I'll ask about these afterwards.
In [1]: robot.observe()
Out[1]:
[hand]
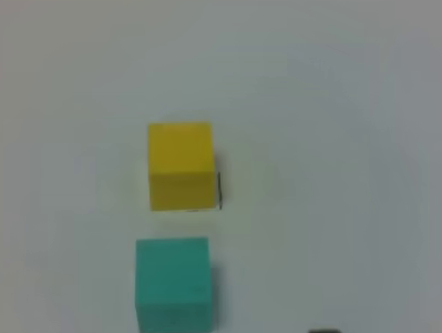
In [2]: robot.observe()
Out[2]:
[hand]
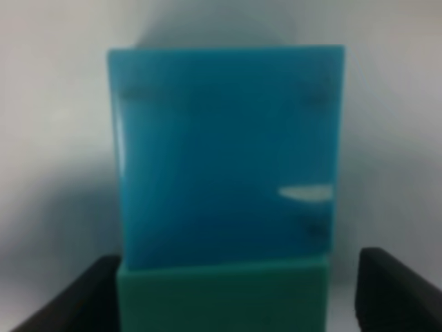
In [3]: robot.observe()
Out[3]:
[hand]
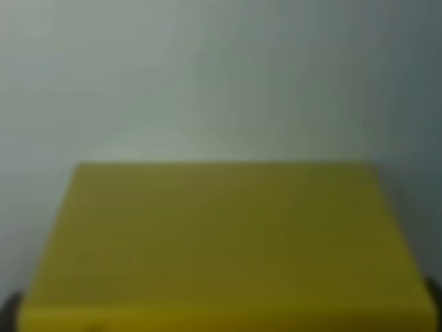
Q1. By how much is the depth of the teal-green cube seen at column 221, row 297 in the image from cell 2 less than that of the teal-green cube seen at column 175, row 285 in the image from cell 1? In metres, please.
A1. 0.27 meters.

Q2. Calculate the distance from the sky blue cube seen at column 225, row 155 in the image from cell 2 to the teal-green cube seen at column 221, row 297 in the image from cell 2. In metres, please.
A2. 0.03 meters.

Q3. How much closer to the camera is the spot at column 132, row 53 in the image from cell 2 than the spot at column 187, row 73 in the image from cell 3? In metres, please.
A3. 0.05 meters.

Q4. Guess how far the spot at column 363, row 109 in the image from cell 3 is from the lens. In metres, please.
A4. 0.13 meters.

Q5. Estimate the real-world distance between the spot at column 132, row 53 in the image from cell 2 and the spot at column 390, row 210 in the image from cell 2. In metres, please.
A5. 0.08 meters.

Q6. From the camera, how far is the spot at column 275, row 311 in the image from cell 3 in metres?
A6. 0.09 meters.

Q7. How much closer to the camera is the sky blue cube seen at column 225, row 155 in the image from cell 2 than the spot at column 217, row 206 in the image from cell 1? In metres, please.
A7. 0.35 meters.

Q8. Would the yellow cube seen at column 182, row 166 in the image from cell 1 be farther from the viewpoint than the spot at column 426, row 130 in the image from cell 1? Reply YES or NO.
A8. NO.

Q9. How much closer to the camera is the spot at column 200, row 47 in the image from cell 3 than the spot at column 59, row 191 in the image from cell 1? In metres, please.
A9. 0.31 meters.

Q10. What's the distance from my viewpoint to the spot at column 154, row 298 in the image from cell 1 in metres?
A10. 0.35 meters.

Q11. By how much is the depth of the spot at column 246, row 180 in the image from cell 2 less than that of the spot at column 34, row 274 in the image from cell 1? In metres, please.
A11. 0.31 meters.

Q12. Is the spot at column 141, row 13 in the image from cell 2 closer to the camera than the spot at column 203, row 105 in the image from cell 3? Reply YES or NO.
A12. YES.

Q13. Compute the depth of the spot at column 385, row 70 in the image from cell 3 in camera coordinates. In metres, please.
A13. 0.13 meters.

